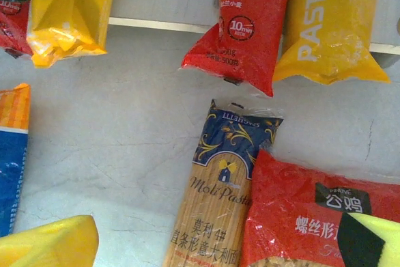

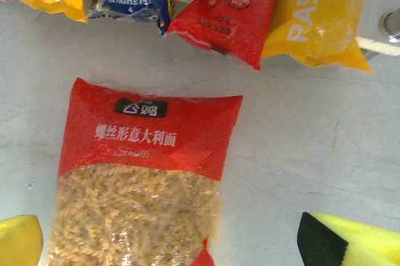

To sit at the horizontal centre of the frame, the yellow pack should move left.
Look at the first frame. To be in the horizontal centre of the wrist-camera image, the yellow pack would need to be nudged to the right.
